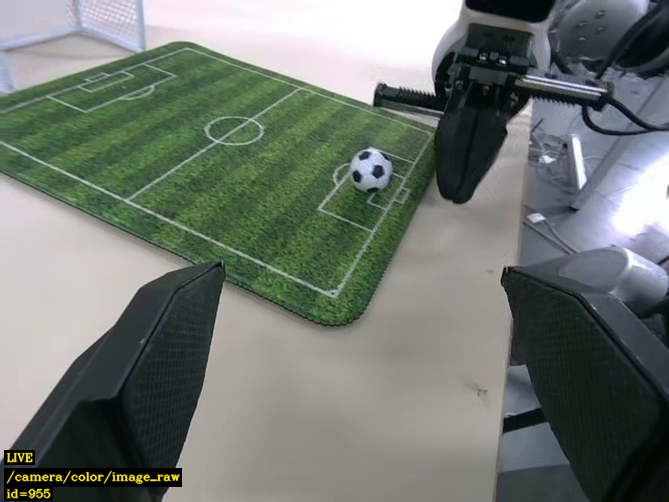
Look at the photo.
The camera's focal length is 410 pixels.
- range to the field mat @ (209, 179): 0.208m.
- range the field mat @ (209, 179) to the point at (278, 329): 0.097m.
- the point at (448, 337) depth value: 0.159m.
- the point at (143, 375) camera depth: 0.062m.
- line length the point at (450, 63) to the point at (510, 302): 0.178m.
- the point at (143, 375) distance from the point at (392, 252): 0.140m.
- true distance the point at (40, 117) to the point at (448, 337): 0.241m.
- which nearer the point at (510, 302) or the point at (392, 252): The point at (510, 302).
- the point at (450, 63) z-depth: 0.234m.
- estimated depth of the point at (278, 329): 0.151m.
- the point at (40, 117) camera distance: 0.224m.
